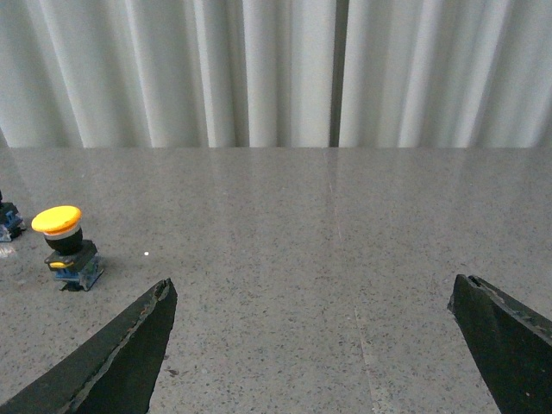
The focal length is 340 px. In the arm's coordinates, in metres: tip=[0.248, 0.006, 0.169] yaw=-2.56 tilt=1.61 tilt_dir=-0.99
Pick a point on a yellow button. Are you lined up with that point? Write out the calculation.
Yellow button: at (65, 246)
Going straight down, the gripper lands: below the picture
Offset right in the picture ≈ -0.203 m
Offset up in the picture ≈ 0.180 m
Picture right, in the arm's axes = (cos(yaw), sin(yaw)) = (cos(-2.56), sin(-2.56)) = (-0.836, -0.549)
Picture up, in the arm's axes = (-sin(yaw), cos(yaw)) = (0.549, -0.836)
Move = offset right × picture right + offset up × picture up = -0.203 × (-0.836, -0.549) + 0.180 × (0.549, -0.836) = (0.269, -0.039) m
Target = tip + move = (0.248, 0.006) + (0.269, -0.039) = (0.517, -0.033) m
Length of the move = √(0.269² + (-0.039)²) = 0.272 m
Lined up (within 0.02 m)? 0.272 ≥ 0.02, so no
